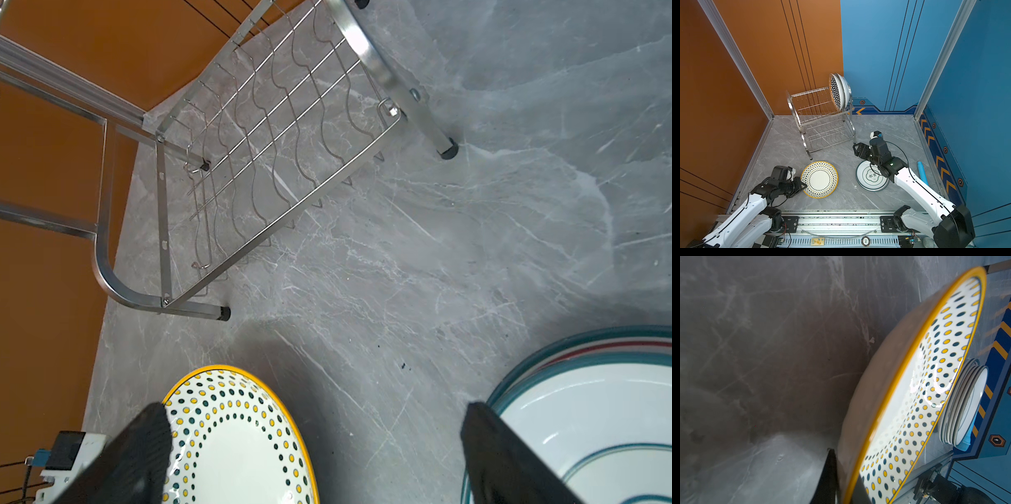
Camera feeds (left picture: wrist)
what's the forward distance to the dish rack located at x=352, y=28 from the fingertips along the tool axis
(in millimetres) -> The approach-axis offset between the TCP and the dish rack located at x=352, y=28 is 182 mm.
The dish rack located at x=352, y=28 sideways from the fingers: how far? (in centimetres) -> Measured left/right from the fingertips, the dish rack located at x=352, y=28 sits 2.3 cm right.
